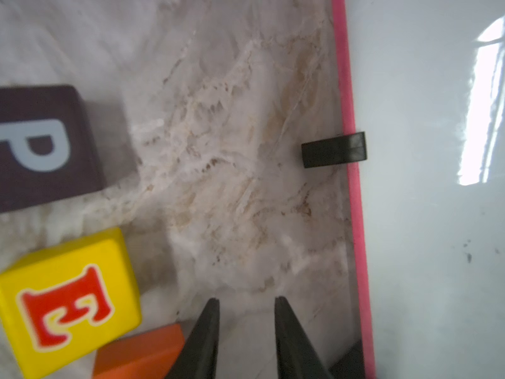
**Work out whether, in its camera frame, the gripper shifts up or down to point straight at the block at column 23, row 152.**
That's a move up.

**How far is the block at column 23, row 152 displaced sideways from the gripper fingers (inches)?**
It's 2.5 inches to the left.

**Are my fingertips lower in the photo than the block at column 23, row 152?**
Yes.

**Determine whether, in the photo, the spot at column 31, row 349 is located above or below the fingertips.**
The spot at column 31, row 349 appears below the fingertips in the photo.

